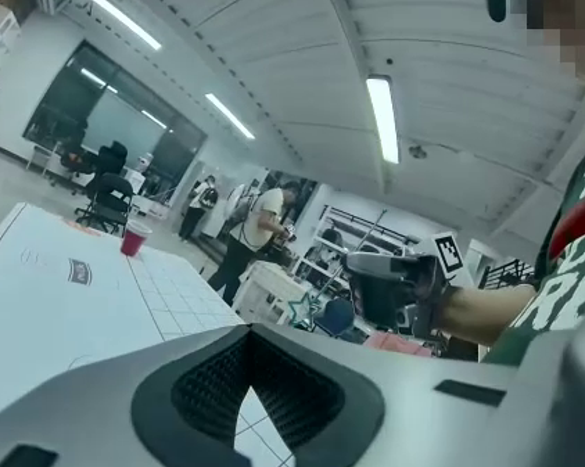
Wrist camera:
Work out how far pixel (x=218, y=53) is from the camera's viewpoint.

2.21 m

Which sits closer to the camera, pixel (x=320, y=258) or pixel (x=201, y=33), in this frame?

pixel (x=201, y=33)

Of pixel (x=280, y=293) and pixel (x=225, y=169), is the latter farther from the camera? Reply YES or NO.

YES

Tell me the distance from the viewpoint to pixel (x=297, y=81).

2.32 m

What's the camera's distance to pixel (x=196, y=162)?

4.52 m

